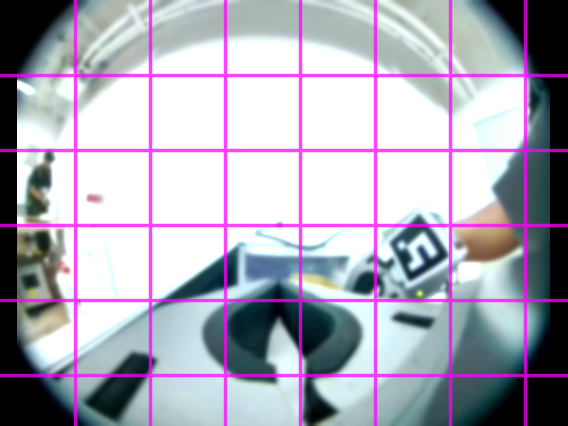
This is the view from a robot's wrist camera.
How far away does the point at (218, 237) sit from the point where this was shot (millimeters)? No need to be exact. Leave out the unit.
615
